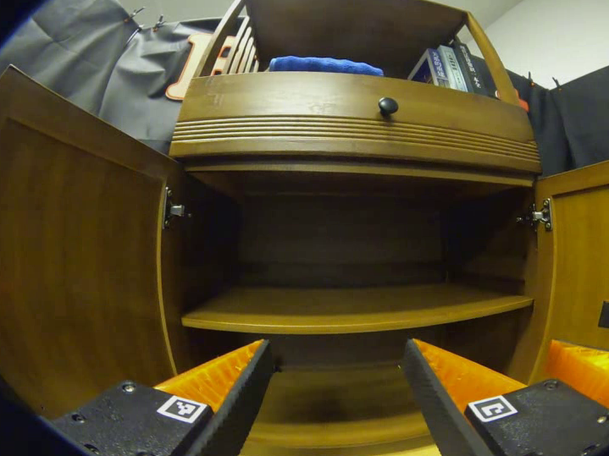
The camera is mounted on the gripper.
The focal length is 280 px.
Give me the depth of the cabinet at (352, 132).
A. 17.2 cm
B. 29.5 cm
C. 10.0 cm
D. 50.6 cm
B
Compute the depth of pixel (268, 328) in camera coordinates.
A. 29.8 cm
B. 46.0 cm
A
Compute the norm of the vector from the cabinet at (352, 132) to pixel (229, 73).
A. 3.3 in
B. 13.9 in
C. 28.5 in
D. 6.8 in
B
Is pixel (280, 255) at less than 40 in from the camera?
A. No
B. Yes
B
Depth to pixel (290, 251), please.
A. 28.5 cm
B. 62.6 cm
B
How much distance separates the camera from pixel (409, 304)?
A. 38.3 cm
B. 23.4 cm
A
